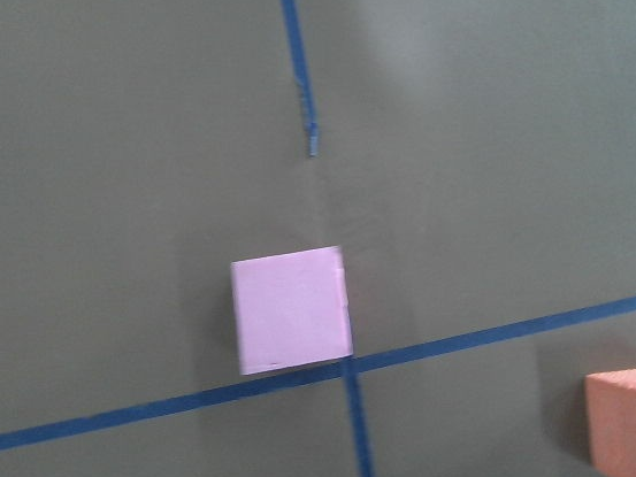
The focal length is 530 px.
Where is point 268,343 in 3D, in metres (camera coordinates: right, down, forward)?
(-0.028, 0.059, 0.304)

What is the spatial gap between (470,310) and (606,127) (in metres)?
0.176

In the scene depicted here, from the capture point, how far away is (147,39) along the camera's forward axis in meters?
0.374

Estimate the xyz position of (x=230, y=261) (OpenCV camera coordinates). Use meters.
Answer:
(-0.059, 0.015, 0.363)

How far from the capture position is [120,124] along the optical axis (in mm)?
366

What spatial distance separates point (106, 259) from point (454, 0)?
0.312 m

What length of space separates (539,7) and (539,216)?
162 millimetres

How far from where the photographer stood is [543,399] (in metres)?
0.370

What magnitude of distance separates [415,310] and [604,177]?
0.576ft

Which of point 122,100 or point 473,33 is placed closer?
point 122,100

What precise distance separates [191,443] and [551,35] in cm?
39.0

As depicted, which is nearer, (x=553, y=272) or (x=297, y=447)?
(x=297, y=447)

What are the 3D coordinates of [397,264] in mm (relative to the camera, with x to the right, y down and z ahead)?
(55, 18, 372)

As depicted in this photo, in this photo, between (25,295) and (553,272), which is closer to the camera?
(25,295)

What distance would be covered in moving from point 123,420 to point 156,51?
0.815 feet

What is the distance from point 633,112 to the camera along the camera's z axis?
400 millimetres

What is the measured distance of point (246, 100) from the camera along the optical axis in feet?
1.231

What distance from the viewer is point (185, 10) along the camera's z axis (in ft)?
1.241

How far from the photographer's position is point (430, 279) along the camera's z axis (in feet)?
1.225

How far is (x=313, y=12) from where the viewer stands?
38.6cm

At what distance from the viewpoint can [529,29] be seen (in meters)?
0.399
